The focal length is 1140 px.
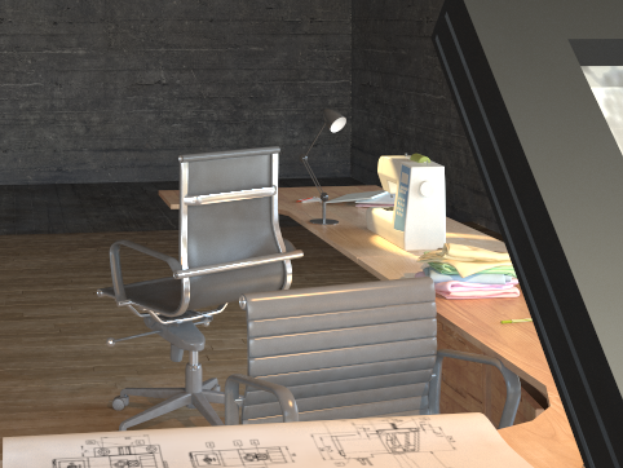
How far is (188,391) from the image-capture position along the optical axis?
4.22m

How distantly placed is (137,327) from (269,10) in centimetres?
598

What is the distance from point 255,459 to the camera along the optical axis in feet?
6.44

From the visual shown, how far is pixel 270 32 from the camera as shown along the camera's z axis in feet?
35.9

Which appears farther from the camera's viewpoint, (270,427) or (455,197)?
(455,197)

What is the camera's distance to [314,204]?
455 centimetres

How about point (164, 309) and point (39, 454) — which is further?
point (164, 309)

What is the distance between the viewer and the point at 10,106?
10.4 m

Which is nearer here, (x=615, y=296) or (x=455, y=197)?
(x=615, y=296)

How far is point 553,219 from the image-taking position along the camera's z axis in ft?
0.72

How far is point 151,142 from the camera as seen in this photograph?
35.6 ft

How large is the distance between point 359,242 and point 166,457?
6.37 feet

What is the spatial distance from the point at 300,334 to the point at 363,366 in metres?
0.18

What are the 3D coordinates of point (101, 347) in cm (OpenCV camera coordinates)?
(-94, 51, 519)

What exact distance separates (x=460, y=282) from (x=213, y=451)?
4.10 feet

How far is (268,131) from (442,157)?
2543mm

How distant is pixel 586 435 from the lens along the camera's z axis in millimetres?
214

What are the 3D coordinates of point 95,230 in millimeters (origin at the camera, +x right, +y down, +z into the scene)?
(-1581, -13, 8360)

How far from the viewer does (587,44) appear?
0.25 meters

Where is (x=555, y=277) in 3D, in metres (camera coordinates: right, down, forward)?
(0.04, 0.01, 0.22)

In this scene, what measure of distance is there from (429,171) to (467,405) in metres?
0.71

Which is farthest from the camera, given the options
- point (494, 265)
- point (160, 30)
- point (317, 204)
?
point (160, 30)

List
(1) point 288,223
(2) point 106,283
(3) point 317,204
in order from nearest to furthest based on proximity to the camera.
(3) point 317,204, (2) point 106,283, (1) point 288,223
